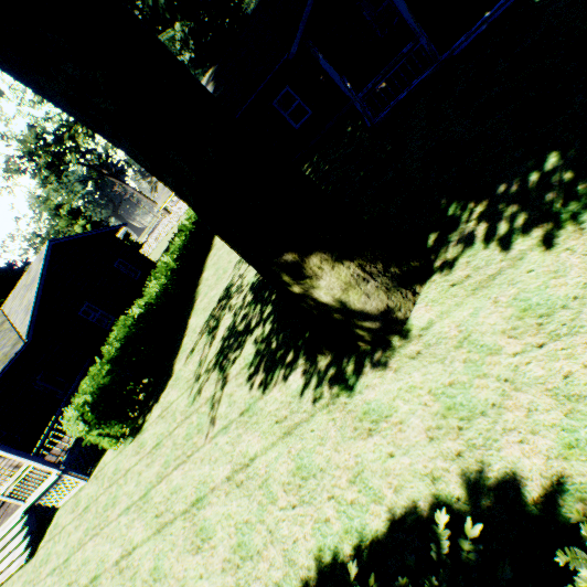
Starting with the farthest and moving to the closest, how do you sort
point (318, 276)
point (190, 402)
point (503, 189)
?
1. point (190, 402)
2. point (503, 189)
3. point (318, 276)

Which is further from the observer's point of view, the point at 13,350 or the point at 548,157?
the point at 13,350

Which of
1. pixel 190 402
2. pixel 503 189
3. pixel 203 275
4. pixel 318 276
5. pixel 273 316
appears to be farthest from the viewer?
pixel 203 275

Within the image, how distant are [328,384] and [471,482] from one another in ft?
9.40

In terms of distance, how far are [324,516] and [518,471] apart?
2.55 metres

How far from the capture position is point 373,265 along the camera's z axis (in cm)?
544

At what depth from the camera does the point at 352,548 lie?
4.28 meters

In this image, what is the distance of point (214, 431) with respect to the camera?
327 inches

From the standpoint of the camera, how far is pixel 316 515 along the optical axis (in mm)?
4925

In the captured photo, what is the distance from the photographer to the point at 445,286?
550 cm

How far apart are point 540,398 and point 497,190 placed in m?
3.67

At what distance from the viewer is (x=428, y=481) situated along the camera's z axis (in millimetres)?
4043

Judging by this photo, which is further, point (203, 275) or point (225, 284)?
point (203, 275)

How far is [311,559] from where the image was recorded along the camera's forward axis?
460 centimetres

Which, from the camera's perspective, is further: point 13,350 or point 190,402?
point 13,350

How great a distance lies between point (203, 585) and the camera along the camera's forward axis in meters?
5.79

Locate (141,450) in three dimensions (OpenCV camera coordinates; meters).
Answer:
(-4.63, 4.80, 10.99)

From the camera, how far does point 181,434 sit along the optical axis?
956cm

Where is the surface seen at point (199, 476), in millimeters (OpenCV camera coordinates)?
(-2024, 3920, 7732)

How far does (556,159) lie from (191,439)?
9.43 meters

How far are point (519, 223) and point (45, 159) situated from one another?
5059 centimetres

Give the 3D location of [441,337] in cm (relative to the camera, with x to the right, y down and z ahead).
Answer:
(211, 62, 502)

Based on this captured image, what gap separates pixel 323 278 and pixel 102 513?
34.1ft
